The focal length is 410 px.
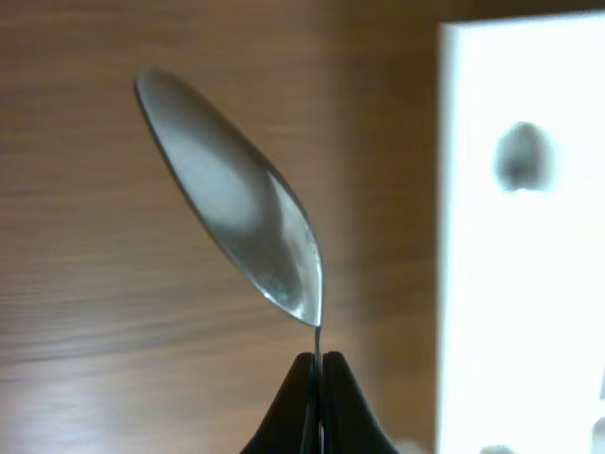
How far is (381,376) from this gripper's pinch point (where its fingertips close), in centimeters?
18.4

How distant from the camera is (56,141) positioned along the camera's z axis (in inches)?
7.44

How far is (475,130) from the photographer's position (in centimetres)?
21.8

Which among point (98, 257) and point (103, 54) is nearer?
point (103, 54)

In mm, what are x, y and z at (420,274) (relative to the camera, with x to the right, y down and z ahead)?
(71, 28, 241)

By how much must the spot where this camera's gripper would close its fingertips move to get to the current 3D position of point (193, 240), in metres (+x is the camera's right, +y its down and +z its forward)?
(-0.059, -0.027, 0.116)

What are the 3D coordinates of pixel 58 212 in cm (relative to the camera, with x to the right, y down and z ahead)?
(-11.4, -0.7, 19.8)

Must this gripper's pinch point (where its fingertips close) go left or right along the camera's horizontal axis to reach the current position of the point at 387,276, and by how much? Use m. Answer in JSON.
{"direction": "right", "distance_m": 0.046}

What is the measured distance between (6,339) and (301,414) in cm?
21.1

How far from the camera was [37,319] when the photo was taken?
0.212 m

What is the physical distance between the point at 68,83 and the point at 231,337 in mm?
148

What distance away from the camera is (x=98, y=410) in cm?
23.5

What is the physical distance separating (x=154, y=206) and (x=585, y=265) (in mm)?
265

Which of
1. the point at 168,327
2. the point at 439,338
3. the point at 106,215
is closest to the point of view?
the point at 106,215

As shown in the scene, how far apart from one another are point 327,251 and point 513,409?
0.650 feet

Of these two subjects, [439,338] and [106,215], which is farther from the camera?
[439,338]

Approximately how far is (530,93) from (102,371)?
27.6 cm

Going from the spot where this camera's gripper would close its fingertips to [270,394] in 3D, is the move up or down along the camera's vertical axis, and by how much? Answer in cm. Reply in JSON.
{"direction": "down", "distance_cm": 6.8}

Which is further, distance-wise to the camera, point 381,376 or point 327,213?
point 381,376

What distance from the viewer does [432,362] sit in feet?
0.871

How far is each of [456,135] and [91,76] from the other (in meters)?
0.180

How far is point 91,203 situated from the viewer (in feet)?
0.653

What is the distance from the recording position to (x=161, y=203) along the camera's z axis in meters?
0.204

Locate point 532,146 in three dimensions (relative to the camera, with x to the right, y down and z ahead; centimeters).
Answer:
(12.9, -4.5, 22.2)

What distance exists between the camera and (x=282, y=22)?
188 millimetres

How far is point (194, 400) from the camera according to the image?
24.4 cm

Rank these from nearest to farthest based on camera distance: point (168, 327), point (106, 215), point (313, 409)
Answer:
point (313, 409) → point (106, 215) → point (168, 327)
